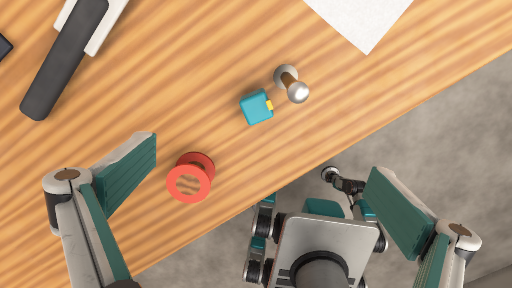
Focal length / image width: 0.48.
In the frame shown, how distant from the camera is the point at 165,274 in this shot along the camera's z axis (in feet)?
5.30

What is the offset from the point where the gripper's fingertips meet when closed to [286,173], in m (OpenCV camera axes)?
(0.047, 0.036, 0.262)

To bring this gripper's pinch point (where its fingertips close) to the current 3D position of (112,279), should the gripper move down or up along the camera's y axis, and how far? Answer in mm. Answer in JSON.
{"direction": "down", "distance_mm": 22}

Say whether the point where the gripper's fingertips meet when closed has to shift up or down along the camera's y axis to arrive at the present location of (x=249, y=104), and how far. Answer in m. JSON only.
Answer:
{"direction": "up", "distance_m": 0.069}

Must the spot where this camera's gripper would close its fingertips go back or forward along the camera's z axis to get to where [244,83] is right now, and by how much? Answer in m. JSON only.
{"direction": "forward", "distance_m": 0.206}

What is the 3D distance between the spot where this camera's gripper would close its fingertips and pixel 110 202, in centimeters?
9.2

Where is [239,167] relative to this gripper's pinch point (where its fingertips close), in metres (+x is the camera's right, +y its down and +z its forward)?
(-0.033, 0.026, 0.259)

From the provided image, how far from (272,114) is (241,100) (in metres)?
0.05

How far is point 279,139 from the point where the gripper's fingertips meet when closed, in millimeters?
242

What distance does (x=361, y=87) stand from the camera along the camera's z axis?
1.242ft

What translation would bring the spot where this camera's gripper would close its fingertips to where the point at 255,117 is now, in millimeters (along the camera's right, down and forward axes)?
(-6, -52, 184)

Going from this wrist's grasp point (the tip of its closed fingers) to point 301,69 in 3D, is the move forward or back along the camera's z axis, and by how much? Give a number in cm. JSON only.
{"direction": "forward", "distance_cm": 19.8}

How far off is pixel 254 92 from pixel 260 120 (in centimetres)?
4.2

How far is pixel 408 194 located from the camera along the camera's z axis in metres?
0.14

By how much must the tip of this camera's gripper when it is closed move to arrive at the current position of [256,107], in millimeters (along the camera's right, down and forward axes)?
(-5, -65, 179)

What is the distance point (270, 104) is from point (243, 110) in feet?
0.13

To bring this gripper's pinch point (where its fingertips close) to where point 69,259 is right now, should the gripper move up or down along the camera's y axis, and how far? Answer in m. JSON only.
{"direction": "down", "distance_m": 0.021}

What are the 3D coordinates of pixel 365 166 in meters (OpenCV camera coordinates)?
(0.572, 0.118, 1.318)

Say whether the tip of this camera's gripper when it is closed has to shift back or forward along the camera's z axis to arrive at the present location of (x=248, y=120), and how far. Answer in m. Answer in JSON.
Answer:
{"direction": "forward", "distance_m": 0.186}

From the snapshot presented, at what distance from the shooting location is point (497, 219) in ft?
4.71
